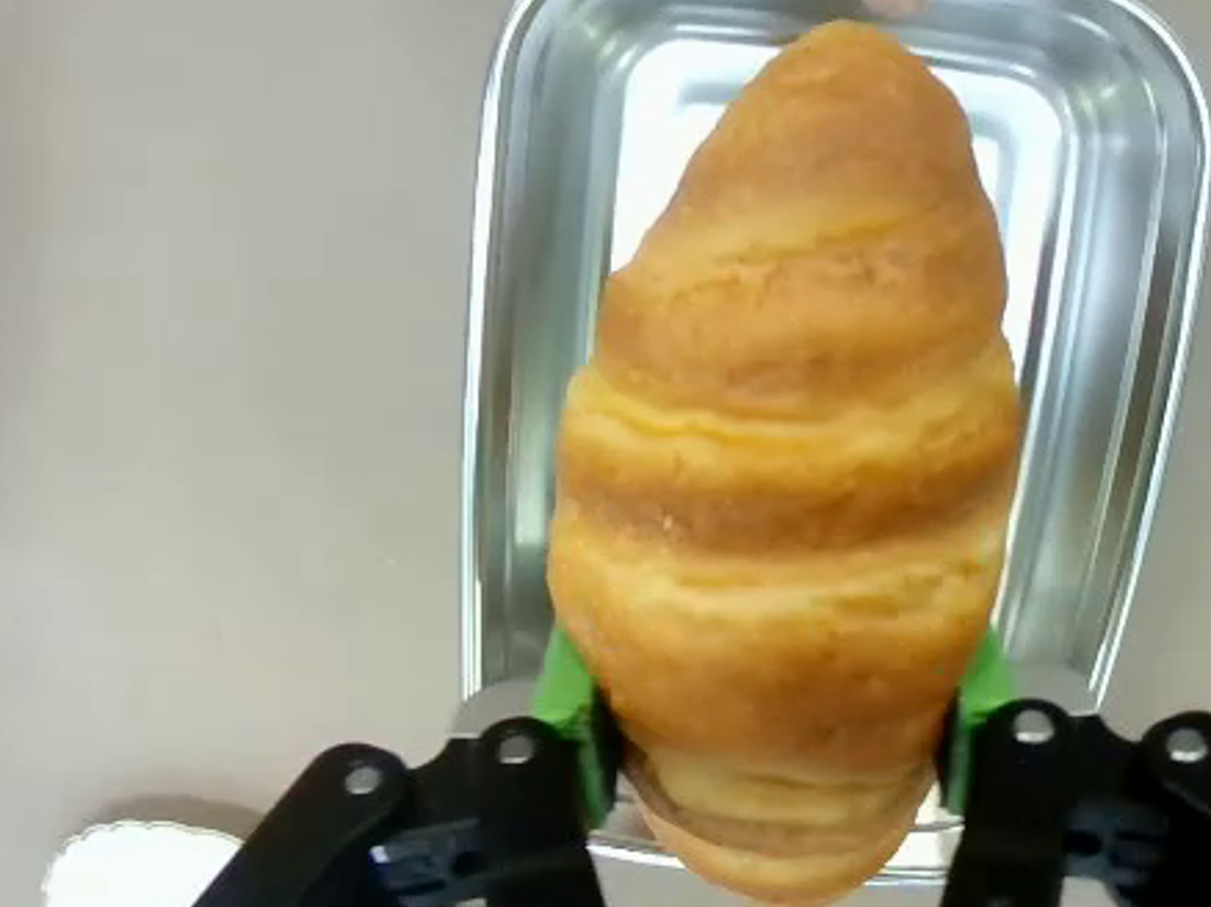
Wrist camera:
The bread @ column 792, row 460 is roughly 5.4cm across.
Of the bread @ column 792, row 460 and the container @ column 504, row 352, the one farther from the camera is the container.
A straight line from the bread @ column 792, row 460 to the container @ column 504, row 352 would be 9.2cm long.
